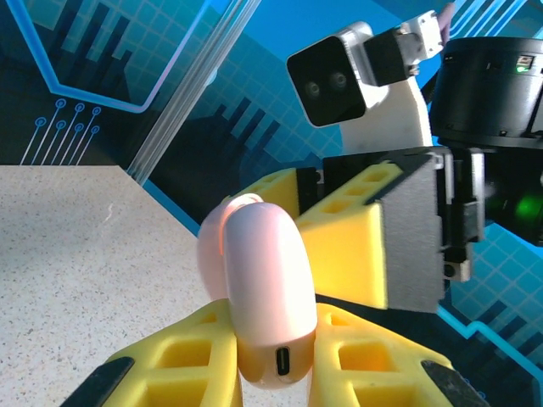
Prompt: Could you estimate how much farther the spot at column 446, row 60 is from the camera than the spot at column 339, row 56?
Response: 45 mm

Prompt: Guess how far the charging case located at column 259, row 288 is from the lens.
Response: 72 mm

Prompt: is the spot at column 145, row 264 further away than 1000 mm from cam
Write 1 for yes and 0 for no.
Response: 0

Prompt: Estimate depth: the spot at column 28, row 228.
Response: 451 mm

Prompt: Estimate how far from the lens the spot at column 30, row 76 is.
Response: 466 mm

Prompt: What distance is there between the spot at column 30, row 76 and the spot at column 413, row 150?
Response: 543 mm

Prompt: Say how far the spot at column 525, row 191 is from the charging case located at column 259, row 288.
Response: 214 mm

Prompt: Out of the spot at column 525, row 191 and the spot at column 413, row 150, which one is the farther away?
Response: The spot at column 525, row 191

